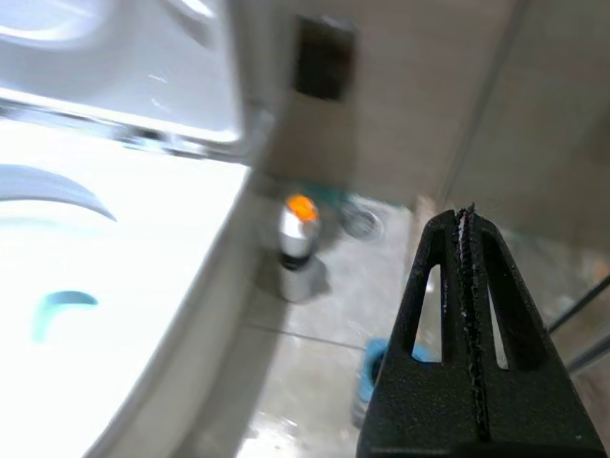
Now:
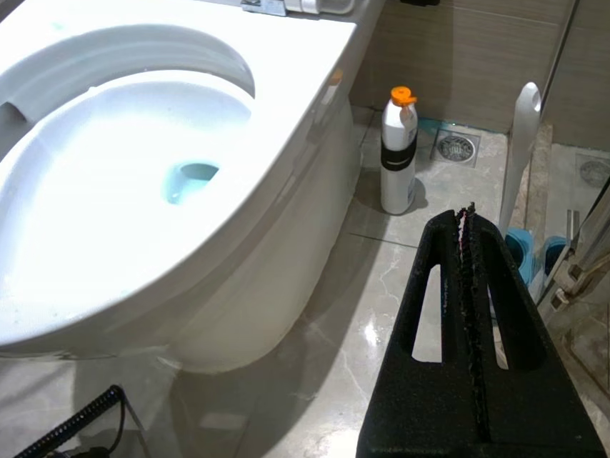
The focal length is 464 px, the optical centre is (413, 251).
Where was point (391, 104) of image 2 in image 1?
[289, 216]
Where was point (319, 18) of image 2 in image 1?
[205, 158]
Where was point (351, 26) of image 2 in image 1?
[244, 169]
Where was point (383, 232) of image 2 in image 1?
[283, 323]
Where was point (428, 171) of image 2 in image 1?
[332, 251]
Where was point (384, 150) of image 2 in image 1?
[283, 255]
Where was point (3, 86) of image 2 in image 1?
out of view
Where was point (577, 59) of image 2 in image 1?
[477, 159]
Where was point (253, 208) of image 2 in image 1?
[126, 410]
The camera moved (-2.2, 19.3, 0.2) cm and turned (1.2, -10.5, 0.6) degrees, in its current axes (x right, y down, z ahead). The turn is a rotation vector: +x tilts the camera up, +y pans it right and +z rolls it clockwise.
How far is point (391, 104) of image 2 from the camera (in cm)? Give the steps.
Same point in image 1: (289, 216)
Lens distortion: small
With the camera's turn undone = (289, 216) rotated by (-1.2, 10.5, -0.6) degrees = (377, 228)
Shift in y = 228 - 104 = 124 px
Pixels from centre = 228 - 251 = -23 px
Depth = (focal length * move down - pixels from centre * move ahead) / shift = (464 * 19.3 - (-23) * 0.2) / 124 = (8955.2 - (-4.6)) / 124 = 8959.8 / 124 = 72.3 cm
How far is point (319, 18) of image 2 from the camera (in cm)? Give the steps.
Same point in image 1: (205, 158)
Lens distortion: small
With the camera's turn undone = (205, 158) rotated by (-1.2, 10.5, -0.6) degrees = (300, 175)
Shift in y = 175 - 18 = 157 px
Pixels from centre = 175 - 251 = -76 px
Depth = (focal length * move down - pixels from centre * move ahead) / shift = (464 * 19.3 - (-76) * 0.2) / 157 = (8955.2 - (-15.2)) / 157 = 8970.4 / 157 = 57.1 cm
